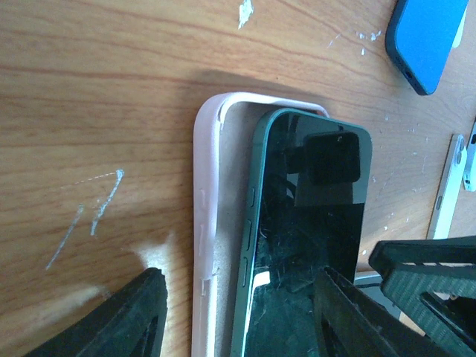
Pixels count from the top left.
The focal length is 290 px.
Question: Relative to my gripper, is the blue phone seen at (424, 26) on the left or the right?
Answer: Easy: right.

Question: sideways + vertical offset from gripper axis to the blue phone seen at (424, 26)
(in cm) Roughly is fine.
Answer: Move the gripper 13 cm to the right and 8 cm up.

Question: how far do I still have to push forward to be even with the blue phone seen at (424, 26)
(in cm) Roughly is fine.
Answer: Approximately 16 cm.

